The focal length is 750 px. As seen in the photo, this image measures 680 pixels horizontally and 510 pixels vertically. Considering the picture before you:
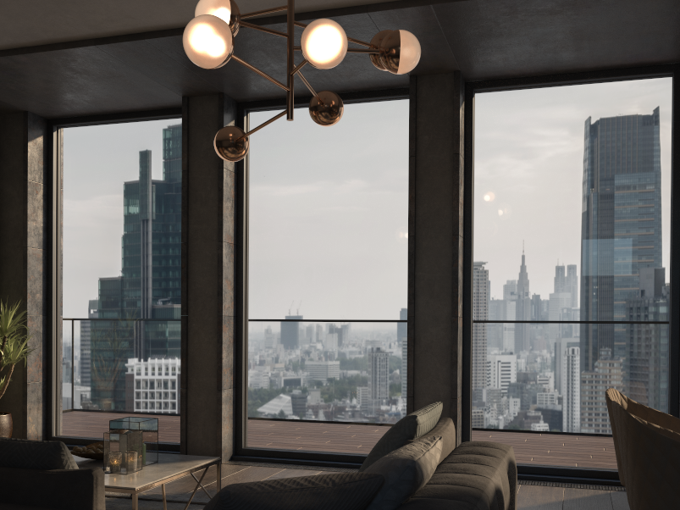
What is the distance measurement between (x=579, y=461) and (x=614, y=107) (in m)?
2.60

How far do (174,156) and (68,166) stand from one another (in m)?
1.09

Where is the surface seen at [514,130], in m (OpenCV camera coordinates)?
(1.32, -0.93, 5.78)

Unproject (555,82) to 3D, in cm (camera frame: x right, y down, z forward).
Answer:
(159, -127, 569)

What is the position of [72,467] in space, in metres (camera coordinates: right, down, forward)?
(-0.85, 0.67, 2.32)

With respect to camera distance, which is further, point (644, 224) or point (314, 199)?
point (314, 199)

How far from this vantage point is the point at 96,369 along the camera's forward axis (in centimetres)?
671

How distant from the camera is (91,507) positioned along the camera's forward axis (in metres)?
2.18

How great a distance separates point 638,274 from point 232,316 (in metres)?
3.19

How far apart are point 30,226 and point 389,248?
10.7 feet

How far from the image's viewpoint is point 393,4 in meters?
4.61

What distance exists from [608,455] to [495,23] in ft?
10.2

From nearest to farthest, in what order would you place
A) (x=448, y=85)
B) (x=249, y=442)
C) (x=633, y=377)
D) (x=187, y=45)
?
(x=187, y=45)
(x=633, y=377)
(x=448, y=85)
(x=249, y=442)

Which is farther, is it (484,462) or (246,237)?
(246,237)

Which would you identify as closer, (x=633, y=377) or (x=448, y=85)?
(x=633, y=377)

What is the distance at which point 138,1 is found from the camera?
4654 mm

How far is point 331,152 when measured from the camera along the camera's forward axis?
20.4 feet

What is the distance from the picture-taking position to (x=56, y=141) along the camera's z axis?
7.05 m

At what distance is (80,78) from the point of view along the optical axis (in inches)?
233

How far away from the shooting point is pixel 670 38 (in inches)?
197

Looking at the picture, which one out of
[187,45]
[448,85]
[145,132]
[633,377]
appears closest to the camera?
[187,45]

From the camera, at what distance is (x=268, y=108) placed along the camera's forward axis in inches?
252

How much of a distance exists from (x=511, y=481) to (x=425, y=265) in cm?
267
